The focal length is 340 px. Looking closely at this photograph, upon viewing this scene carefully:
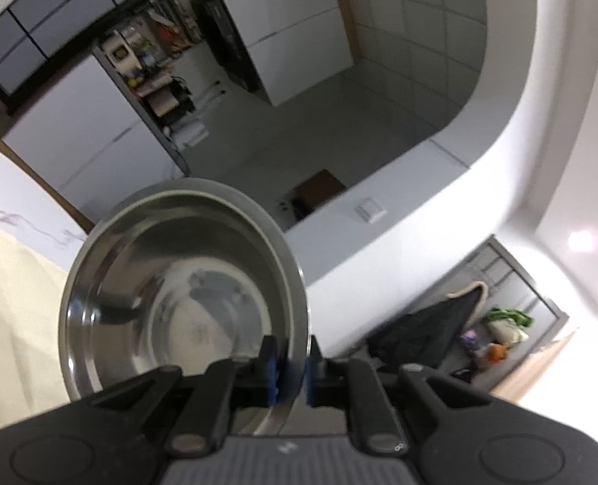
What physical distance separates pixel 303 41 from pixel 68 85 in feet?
4.554

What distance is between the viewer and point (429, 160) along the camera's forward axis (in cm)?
128.5

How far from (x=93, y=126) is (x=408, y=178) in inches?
60.18

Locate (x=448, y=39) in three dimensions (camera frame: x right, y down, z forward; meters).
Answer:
(0.785, -1.081, 1.387)

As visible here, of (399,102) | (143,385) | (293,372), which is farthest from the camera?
(399,102)

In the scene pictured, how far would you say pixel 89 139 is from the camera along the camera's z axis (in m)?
1.436

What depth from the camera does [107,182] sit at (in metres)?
1.658

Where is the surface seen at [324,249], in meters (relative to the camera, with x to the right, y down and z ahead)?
(0.093, 0.027, 1.217)

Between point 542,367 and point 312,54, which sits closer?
point 542,367

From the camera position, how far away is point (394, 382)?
0.088 m

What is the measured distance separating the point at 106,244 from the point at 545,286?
2.240m

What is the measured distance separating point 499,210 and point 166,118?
6.729ft

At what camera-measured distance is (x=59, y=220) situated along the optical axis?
12.94 inches

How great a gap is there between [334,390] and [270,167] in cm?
263.0

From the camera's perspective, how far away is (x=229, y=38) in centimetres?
164.6

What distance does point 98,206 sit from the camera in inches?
67.70

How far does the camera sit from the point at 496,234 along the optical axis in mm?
1893

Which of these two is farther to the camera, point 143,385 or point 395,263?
point 395,263

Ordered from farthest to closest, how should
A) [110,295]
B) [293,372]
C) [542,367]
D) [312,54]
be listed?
[312,54], [542,367], [110,295], [293,372]

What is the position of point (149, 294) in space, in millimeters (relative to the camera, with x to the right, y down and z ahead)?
(-84, 29, 174)

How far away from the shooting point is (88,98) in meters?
1.296

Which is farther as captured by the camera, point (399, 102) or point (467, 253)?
point (399, 102)

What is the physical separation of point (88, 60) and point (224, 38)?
801 mm
